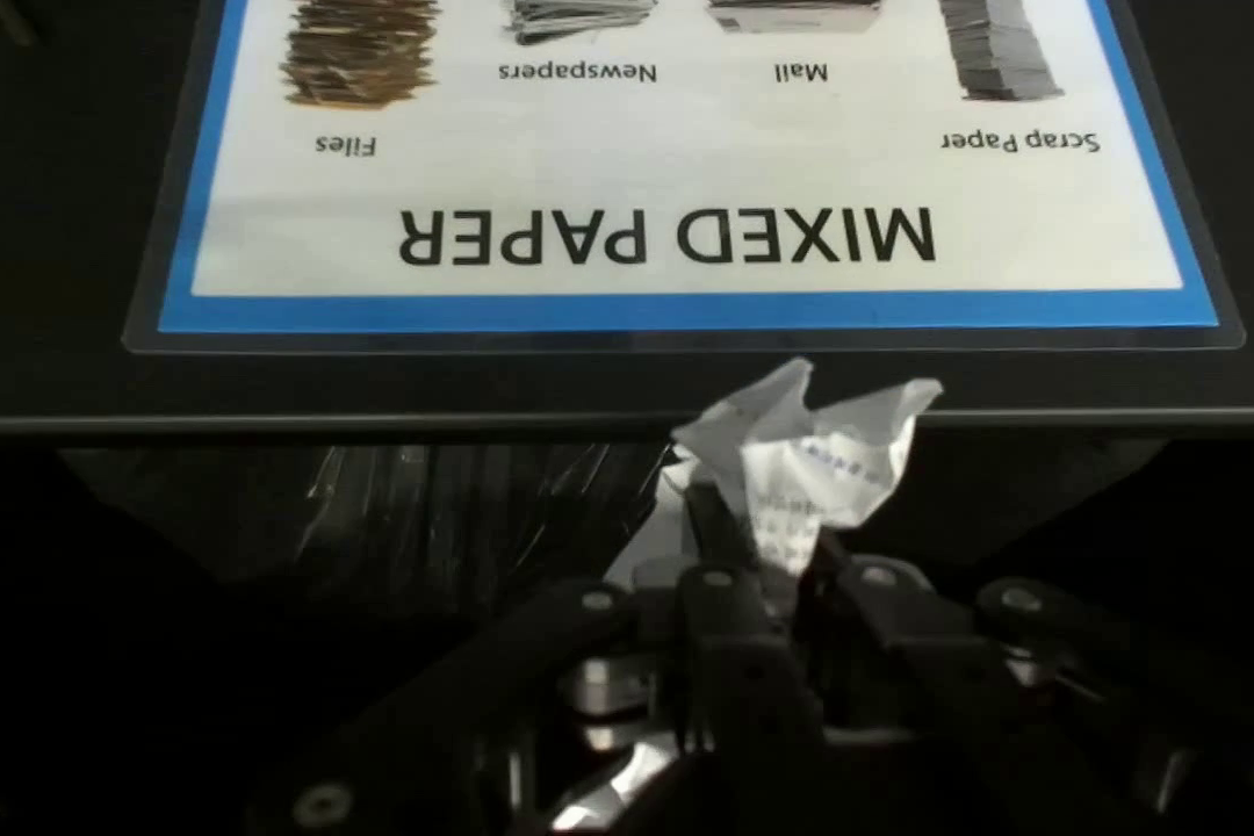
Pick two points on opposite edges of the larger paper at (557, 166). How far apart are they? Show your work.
Physical span ≈ 27.9 cm
Endpoints: (193, 166), (1164, 166)
Span in the image = 1164 - 193 = 971 px
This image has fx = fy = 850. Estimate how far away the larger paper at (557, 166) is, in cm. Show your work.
Depth = focal length · physical span / span in the image = 850 · 27.9 / 971 = 24.4 cm
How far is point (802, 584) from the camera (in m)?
0.142
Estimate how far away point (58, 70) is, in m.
0.254
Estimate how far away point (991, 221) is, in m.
0.239
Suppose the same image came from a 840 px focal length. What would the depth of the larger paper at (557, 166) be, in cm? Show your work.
Depth = focal length · physical span / span in the image = 840 · 27.9 / 971 = 24.1 cm
